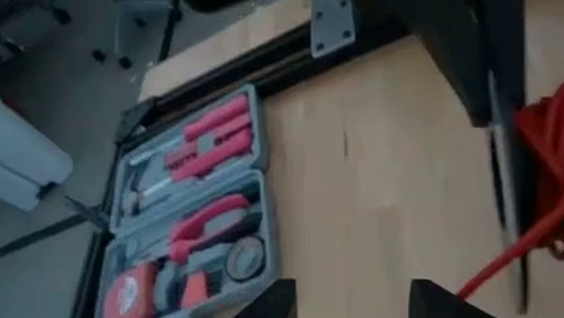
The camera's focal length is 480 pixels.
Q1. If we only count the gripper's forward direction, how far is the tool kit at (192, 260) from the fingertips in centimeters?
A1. 31.0 cm.

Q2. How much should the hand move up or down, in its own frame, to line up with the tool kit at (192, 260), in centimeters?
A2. Down: 13.4 cm.

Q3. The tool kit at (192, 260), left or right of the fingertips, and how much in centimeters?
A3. Left: 12.7 cm.

